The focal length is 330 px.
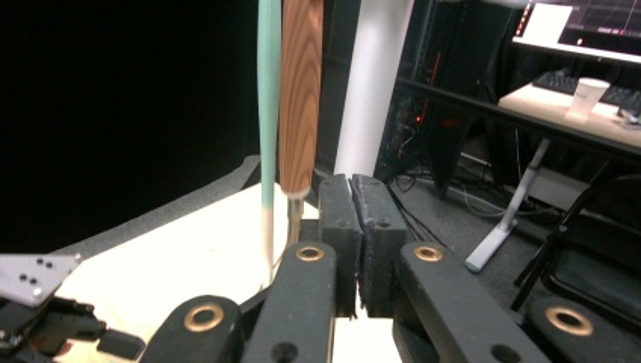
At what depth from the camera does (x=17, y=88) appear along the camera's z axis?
0.922 m

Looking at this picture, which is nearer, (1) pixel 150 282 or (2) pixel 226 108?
(1) pixel 150 282

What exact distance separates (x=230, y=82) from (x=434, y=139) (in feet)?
3.949

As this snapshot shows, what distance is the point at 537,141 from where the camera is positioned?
1.636 metres

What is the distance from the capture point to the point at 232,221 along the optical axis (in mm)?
623

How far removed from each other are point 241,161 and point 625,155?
1.464 m

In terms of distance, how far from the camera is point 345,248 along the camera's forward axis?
77 millimetres

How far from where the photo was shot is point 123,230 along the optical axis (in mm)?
1342

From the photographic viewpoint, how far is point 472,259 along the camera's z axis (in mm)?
1422

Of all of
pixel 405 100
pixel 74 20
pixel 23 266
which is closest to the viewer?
pixel 23 266

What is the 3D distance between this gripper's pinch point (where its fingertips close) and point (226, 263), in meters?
0.469

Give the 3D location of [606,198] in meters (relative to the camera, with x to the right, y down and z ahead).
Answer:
(0.647, 0.040, 0.735)

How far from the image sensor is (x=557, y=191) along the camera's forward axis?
142.1 cm

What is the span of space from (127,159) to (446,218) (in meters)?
1.505

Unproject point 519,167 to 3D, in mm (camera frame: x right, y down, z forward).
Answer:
(1048, -73, 1716)

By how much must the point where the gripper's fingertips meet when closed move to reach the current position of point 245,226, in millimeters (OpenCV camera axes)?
(-147, 78, 502)

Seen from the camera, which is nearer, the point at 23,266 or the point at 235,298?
the point at 23,266

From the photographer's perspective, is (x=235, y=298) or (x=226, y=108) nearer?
(x=235, y=298)

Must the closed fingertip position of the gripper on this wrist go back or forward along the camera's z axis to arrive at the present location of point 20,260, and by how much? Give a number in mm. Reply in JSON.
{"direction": "forward", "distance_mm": 146}

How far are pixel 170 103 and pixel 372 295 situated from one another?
137.6cm

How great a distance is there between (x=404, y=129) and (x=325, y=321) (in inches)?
79.91

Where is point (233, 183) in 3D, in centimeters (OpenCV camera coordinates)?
(-43.8, 1.4, 166.9)

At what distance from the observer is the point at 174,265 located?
1.715 feet

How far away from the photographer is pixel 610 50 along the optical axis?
114.2 cm

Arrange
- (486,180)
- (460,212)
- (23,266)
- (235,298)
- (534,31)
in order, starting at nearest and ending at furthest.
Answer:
(23,266) < (235,298) < (534,31) < (460,212) < (486,180)

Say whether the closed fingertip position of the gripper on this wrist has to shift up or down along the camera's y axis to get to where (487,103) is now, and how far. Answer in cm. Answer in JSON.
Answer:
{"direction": "up", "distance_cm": 23.8}

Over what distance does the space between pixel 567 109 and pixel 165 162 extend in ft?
4.851
